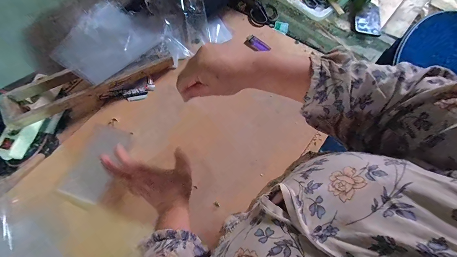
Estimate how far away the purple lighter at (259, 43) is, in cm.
65.8
